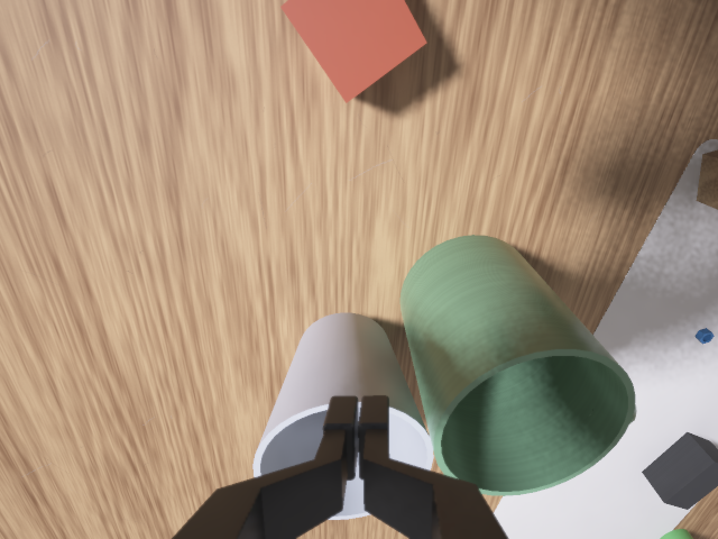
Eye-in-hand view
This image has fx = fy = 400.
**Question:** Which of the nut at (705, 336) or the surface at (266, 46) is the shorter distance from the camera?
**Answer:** surface at (266, 46)

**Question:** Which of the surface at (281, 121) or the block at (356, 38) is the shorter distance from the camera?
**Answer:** block at (356, 38)

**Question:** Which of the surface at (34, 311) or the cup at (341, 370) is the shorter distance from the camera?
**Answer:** cup at (341, 370)

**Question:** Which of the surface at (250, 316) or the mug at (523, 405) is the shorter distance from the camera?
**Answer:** mug at (523, 405)

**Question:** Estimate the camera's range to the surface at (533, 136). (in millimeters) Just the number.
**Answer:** 200

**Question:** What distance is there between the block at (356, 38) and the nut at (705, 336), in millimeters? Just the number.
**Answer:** 313

